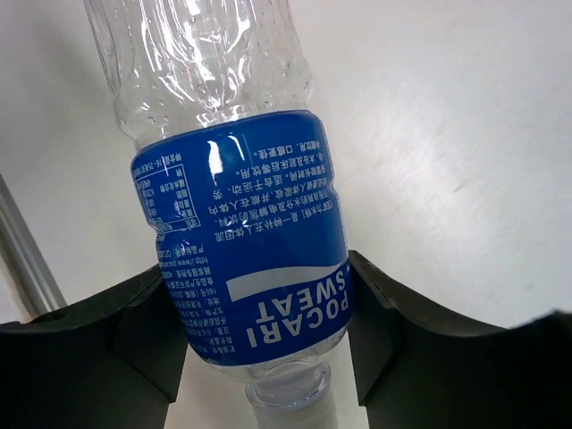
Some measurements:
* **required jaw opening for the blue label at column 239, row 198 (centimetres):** 6
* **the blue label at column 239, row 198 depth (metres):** 0.09
